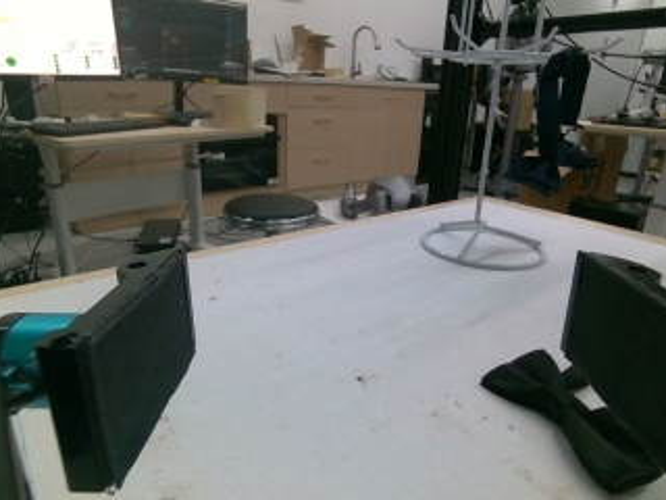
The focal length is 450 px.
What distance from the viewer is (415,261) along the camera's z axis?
46.9 cm

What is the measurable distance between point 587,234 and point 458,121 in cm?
120.6

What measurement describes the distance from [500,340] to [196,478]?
0.733 ft

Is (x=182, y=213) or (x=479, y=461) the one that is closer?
(x=479, y=461)

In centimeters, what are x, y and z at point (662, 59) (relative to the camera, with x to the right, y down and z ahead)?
(183.0, -105.7, 247.9)

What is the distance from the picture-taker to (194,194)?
2.00m

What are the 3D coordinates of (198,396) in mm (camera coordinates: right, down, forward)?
(-76, 84, 256)

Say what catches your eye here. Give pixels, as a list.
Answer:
- bow tie (567, 415)

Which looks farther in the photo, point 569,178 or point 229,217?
point 569,178

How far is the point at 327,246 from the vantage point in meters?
0.50

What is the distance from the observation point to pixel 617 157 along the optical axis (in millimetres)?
2267

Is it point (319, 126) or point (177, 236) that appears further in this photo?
point (319, 126)

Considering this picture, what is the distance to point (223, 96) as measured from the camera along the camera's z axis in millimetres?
1585

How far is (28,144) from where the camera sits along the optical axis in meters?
2.08

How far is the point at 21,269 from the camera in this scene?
1.74 meters

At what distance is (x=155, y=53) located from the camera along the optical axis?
5.595 feet

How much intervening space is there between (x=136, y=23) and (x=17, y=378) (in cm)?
191.5

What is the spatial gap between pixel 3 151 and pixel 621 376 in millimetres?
2560
